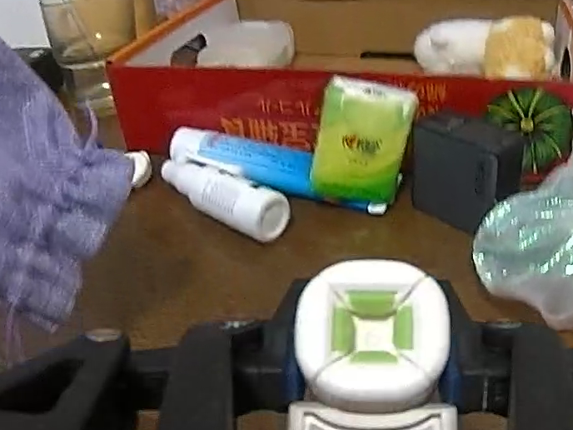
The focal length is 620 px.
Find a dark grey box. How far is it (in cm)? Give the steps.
Position in the image: (462, 169)
Endpoints: (456, 228), (472, 117)
Apparent size = sqrt((472 - 456)^2 + (228 - 117)^2) = 112 px
Actual size ≈ 6.3 cm
Distance from the camera = focal length * actual size / apparent size = 620 * 6.3 / 112 = 34.9 cm
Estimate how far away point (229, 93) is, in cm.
39.9
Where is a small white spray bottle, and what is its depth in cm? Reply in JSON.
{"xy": [229, 193], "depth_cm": 34.0}
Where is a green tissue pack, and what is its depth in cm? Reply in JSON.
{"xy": [363, 144], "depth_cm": 34.7}
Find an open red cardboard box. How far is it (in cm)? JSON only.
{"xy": [204, 97], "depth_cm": 40.6}
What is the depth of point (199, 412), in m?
0.069
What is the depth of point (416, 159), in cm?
35.5
